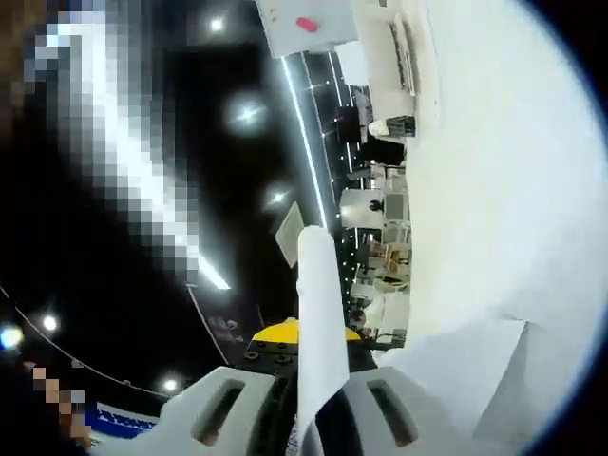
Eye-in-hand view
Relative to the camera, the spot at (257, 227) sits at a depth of 3.2 meters.
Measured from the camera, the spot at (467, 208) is 0.2 meters away.
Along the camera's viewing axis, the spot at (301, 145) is 4.0 meters out.
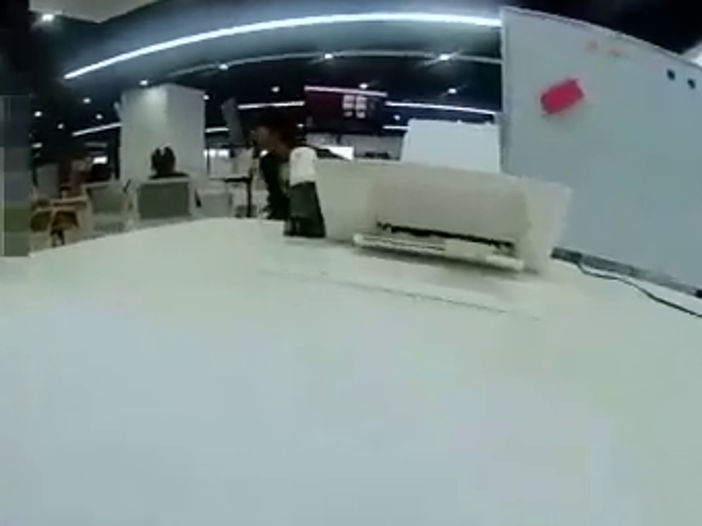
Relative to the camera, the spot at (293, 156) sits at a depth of 0.8 meters.
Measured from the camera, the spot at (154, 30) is 3.8 meters away.
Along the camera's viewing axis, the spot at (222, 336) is 0.3 meters out.
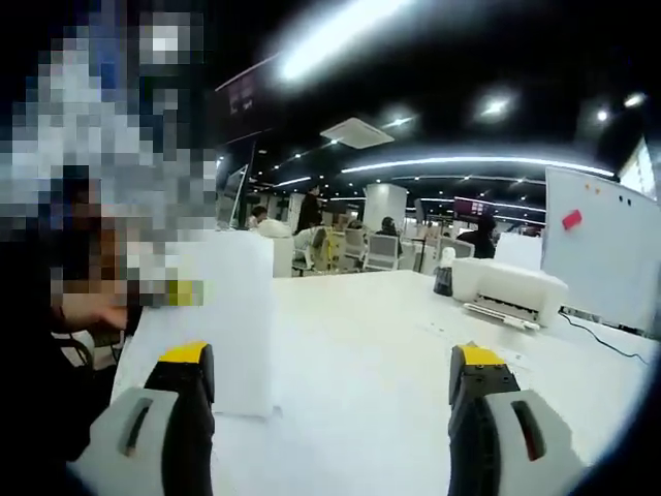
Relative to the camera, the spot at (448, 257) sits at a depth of 0.7 meters.
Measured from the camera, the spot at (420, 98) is 2.1 meters away.
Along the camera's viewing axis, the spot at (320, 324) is 0.4 meters out.
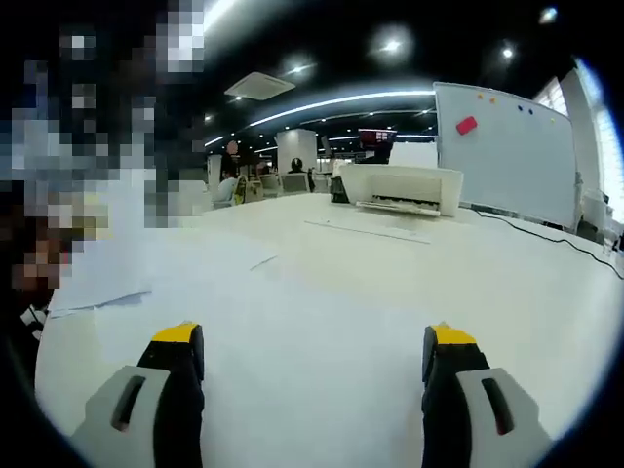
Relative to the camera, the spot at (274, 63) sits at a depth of 2.2 meters.
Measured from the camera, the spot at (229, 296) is 0.2 meters away.
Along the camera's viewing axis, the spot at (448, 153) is 0.7 meters out.
